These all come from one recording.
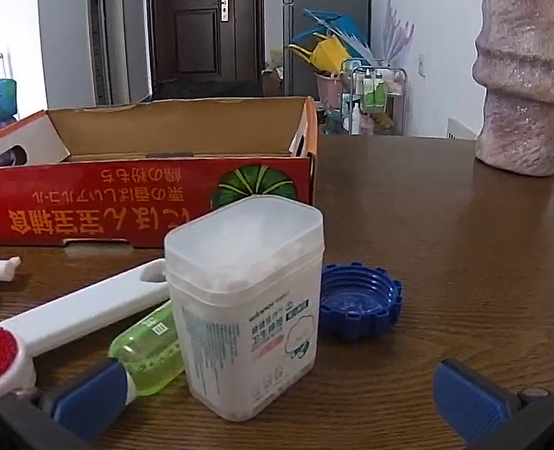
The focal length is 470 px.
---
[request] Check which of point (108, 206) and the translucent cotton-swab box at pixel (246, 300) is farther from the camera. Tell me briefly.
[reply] Point (108, 206), by depth.
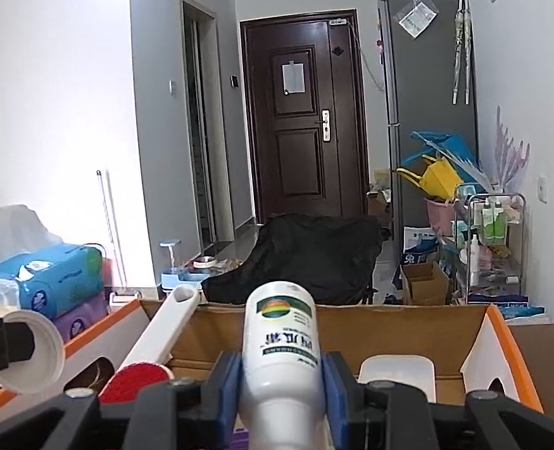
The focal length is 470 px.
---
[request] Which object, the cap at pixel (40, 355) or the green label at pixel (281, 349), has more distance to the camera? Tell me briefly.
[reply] The cap, it's more distant.
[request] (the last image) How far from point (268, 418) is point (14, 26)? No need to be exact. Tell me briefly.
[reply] Somewhere around 342 centimeters.
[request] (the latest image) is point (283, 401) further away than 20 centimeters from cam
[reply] No
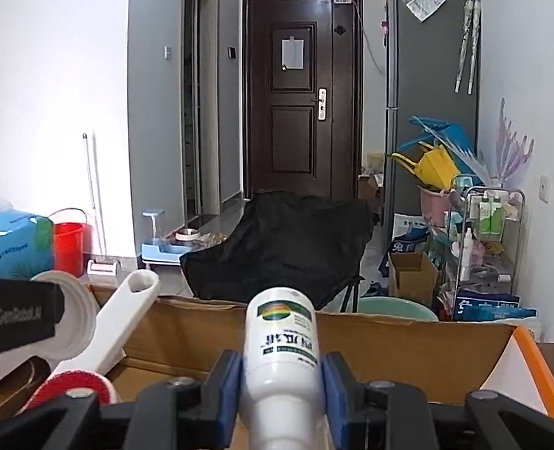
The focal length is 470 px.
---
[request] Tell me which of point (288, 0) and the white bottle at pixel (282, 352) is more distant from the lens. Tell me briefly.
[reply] Point (288, 0) is further away.
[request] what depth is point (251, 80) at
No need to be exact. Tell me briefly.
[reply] 450 centimeters or so.
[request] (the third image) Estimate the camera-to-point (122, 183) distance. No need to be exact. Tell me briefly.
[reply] Depth: 262 centimeters.
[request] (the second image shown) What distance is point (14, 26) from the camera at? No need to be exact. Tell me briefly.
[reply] 266 centimeters.
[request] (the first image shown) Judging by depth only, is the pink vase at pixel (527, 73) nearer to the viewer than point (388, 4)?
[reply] Yes
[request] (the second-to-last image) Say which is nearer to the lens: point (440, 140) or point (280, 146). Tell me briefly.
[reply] point (440, 140)
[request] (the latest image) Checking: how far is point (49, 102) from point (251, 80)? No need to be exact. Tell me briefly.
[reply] That's roughly 232 centimeters.
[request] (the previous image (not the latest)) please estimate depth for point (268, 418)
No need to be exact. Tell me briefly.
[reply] 11 centimeters.
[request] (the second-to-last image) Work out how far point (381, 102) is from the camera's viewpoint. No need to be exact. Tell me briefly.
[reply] Approximately 438 centimeters.
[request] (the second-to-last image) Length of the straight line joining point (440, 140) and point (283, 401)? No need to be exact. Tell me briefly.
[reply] Just about 257 centimeters.
